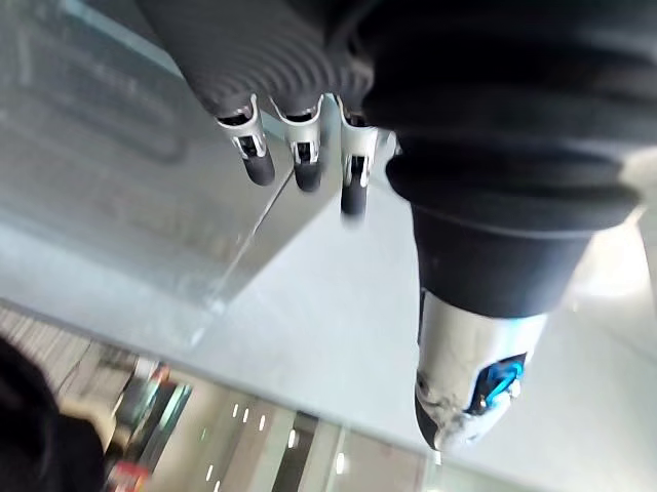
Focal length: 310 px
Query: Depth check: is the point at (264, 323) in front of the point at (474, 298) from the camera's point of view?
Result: No.
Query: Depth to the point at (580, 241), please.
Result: About 62 millimeters.
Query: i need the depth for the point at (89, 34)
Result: About 110 millimeters.
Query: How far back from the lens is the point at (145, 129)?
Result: About 150 millimeters.
